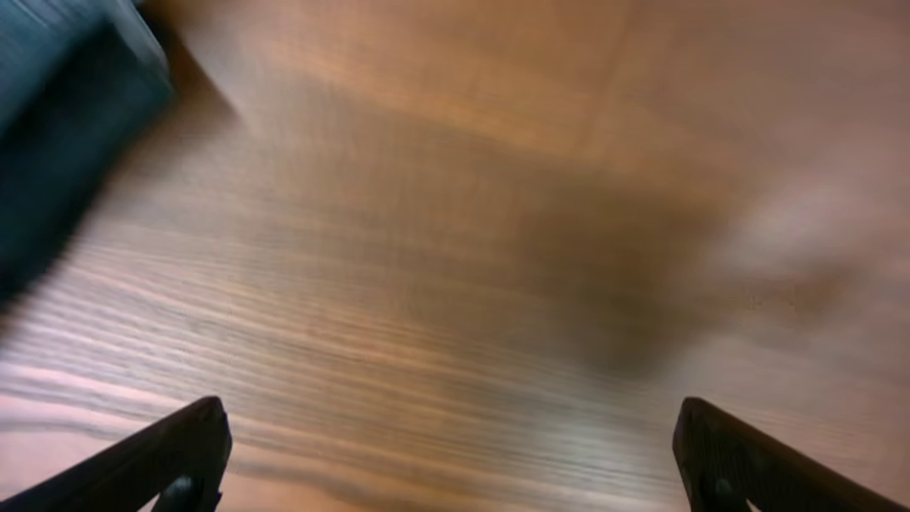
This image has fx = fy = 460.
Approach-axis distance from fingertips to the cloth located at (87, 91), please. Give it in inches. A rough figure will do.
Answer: 5 in.
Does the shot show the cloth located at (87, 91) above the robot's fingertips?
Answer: Yes.
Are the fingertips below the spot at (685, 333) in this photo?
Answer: Yes.
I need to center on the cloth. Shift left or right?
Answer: Left.
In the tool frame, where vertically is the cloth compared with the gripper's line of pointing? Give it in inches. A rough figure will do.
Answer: Up: 2 in.
